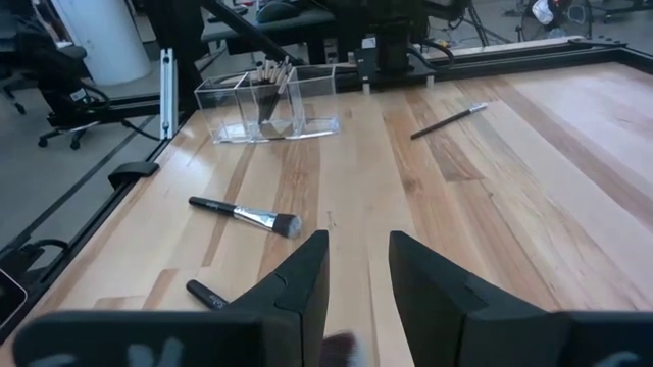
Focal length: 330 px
Could you tell me how far to the left or right the makeup brush @ (282,223) is from the fingers?
Left by 2.0 in
How far to the left or right of where the gripper is pointing is the thin dark brush handle @ (214,205)?
Left by 4.9 in
Quick one: depth of the thin dark brush handle @ (214,205)?
13.2 in
